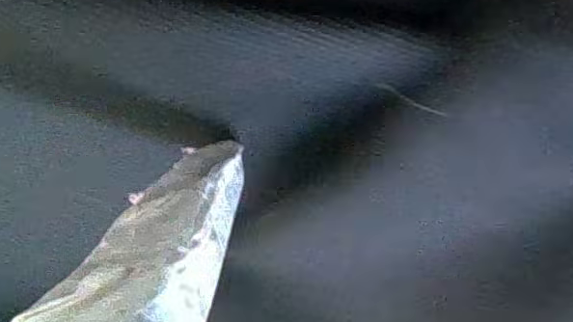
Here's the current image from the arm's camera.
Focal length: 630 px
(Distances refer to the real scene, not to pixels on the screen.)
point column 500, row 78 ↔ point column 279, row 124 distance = 0.050 meters
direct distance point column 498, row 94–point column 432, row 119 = 0.015 meters
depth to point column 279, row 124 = 0.145 meters
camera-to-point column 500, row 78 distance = 0.126 meters
